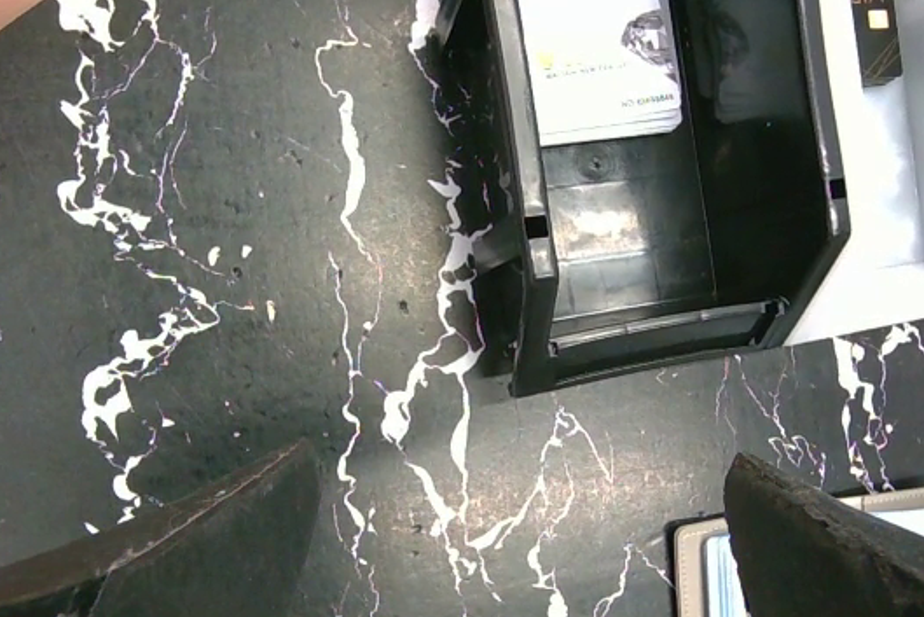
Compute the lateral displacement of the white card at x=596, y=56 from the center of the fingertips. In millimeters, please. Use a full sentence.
The horizontal offset in the image from the tool tip to the white card at x=596, y=56 is 29mm to the right.
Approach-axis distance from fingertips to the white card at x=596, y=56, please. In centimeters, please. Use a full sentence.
The approach depth from the fingertips to the white card at x=596, y=56 is about 20.1cm.
